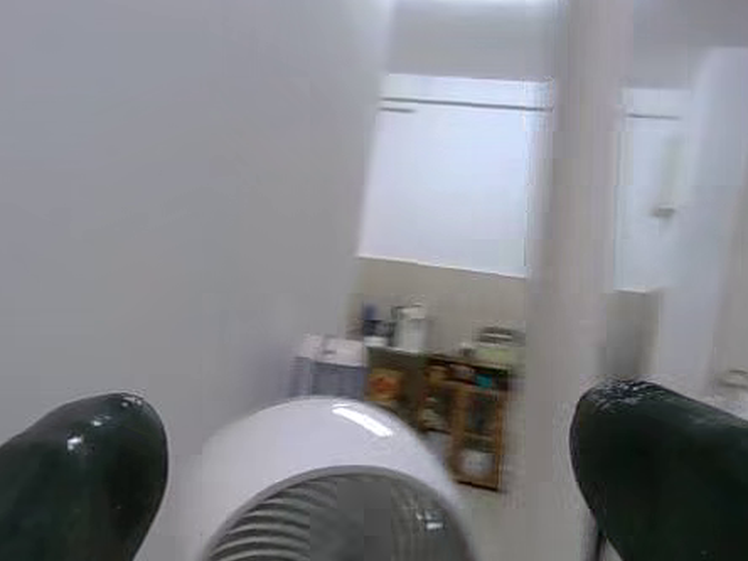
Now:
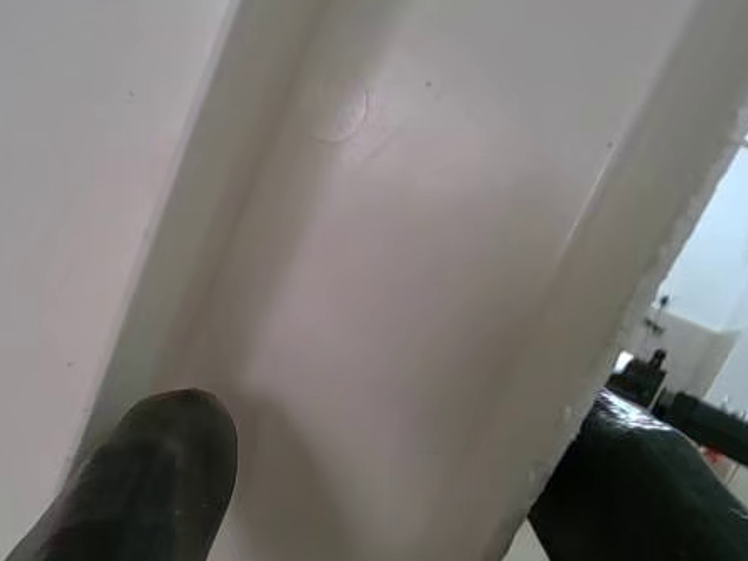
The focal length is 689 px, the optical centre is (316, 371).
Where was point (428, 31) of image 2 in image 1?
out of view
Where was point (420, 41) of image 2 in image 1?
out of view
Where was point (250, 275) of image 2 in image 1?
out of view
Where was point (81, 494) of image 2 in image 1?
on the gripper
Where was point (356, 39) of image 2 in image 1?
out of view
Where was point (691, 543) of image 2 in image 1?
on the gripper
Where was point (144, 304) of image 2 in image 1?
out of view
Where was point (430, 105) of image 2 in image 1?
out of view
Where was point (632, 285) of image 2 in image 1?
moved
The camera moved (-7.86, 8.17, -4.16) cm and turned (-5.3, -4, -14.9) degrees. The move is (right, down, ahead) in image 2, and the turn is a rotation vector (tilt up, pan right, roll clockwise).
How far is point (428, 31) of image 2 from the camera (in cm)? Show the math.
In image 1: out of view, so can't triangulate
Estimated depth ~ 9.5 cm
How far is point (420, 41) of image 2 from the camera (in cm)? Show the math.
In image 1: out of view, so can't triangulate
Estimated depth ~ 9.5 cm
